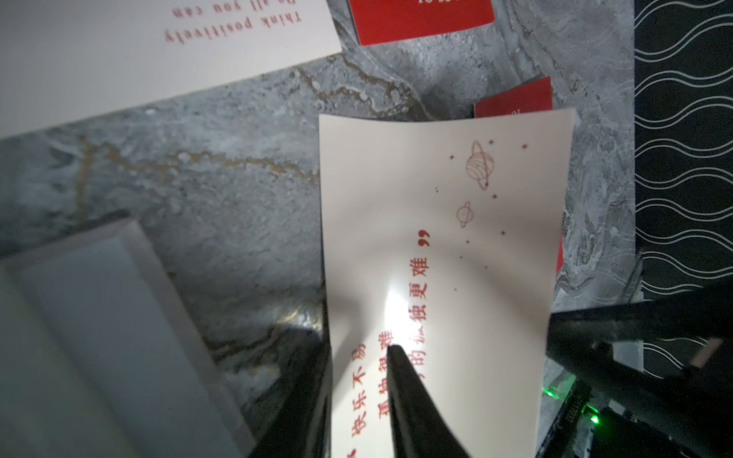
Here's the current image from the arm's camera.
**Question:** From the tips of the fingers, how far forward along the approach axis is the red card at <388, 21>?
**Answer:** Roughly 0.062 m.

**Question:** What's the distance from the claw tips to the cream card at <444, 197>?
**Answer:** roughly 0.067 m

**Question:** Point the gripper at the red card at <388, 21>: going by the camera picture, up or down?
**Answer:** Up from the camera's view.

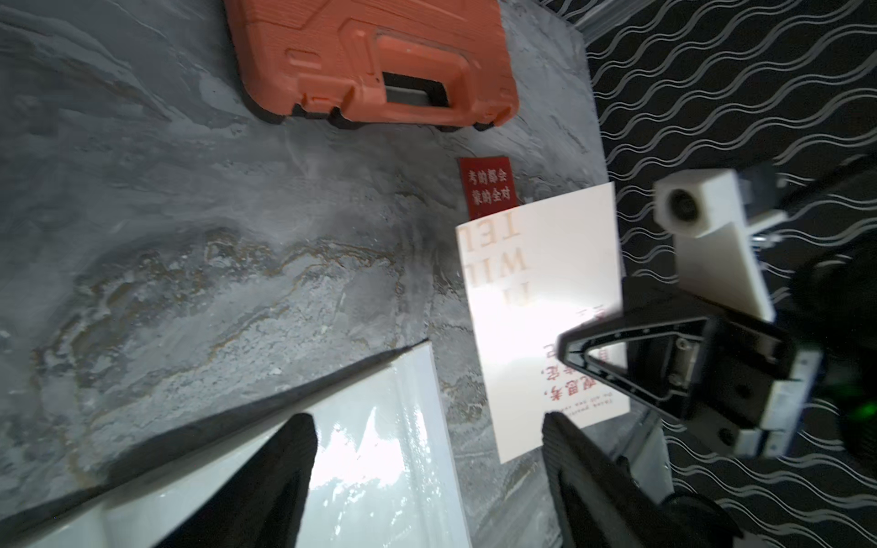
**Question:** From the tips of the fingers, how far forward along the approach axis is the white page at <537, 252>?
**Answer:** Roughly 0.093 m.

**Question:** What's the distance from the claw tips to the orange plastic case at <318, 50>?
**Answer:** roughly 0.215 m

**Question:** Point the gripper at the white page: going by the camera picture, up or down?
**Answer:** Up from the camera's view.

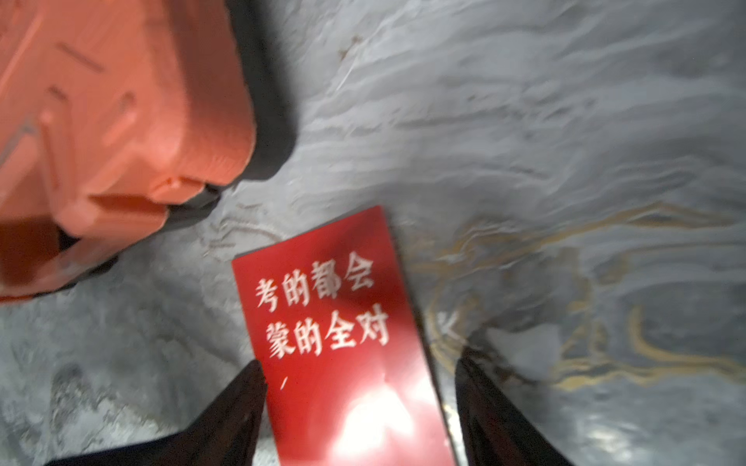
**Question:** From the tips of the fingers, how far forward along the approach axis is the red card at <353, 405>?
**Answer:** Roughly 0.009 m.

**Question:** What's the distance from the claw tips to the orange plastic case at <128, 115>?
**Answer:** roughly 0.110 m

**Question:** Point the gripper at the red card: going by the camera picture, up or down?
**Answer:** Down from the camera's view.

